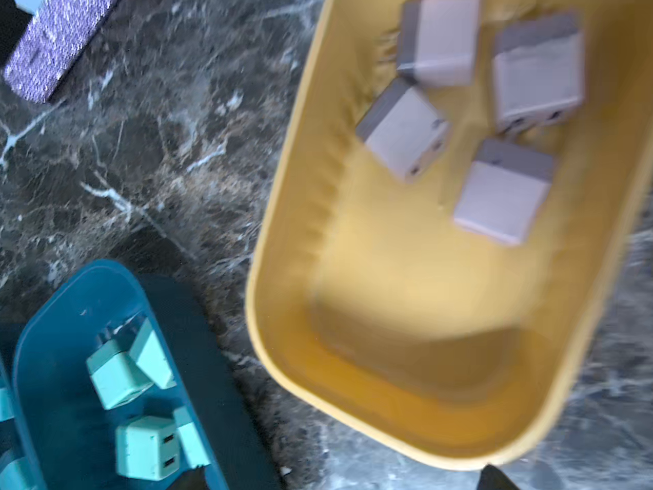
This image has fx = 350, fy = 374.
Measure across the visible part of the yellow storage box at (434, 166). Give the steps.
Actual size ~ 16.3 cm
Edge pixels: (292, 114), (628, 237)
Size in pixels = sqrt((628 - 292)**2 + (237 - 114)**2) = 358 px
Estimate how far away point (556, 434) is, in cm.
20.1
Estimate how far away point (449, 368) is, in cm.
22.0
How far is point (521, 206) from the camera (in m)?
0.183
